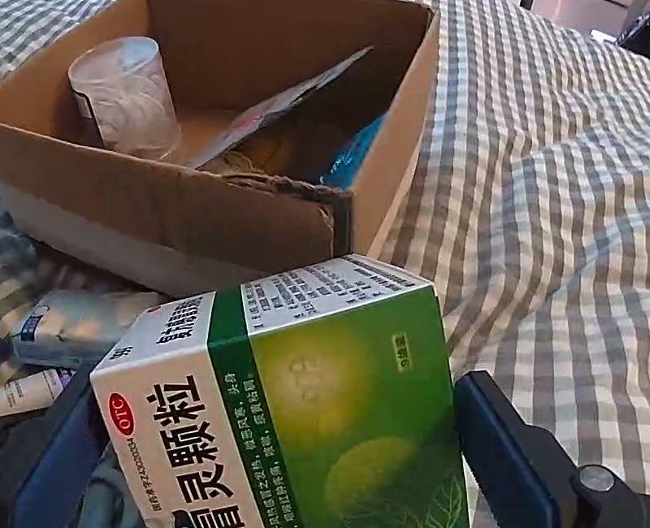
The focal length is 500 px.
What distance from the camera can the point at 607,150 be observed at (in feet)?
1.24

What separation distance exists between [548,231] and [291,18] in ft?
0.73

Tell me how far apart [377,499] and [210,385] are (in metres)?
0.04

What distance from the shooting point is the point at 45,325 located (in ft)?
0.73

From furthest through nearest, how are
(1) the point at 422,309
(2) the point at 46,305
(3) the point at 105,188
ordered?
(2) the point at 46,305 > (3) the point at 105,188 > (1) the point at 422,309

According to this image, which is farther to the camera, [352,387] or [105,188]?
[105,188]

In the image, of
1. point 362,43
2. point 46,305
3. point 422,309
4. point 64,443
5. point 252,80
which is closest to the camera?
point 64,443

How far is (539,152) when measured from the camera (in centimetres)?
37.3

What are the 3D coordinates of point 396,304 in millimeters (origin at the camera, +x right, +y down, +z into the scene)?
(14, 8, 101)

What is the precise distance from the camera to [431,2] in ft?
1.68

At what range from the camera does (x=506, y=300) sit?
26.9 centimetres

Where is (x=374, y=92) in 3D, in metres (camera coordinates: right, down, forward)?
(0.036, -0.118, 0.331)

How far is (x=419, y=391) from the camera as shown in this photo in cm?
10.2

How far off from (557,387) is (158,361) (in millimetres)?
179

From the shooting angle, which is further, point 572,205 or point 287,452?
point 572,205

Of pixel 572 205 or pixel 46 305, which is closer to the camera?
pixel 46 305

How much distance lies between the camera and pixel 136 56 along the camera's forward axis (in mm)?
275

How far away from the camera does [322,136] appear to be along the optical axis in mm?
358

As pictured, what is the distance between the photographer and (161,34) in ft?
1.13

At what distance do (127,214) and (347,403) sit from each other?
0.15 m

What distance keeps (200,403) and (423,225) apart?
0.24m

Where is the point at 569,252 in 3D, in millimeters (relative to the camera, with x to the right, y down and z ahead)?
(162, -6, 303)

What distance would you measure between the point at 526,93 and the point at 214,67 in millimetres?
295
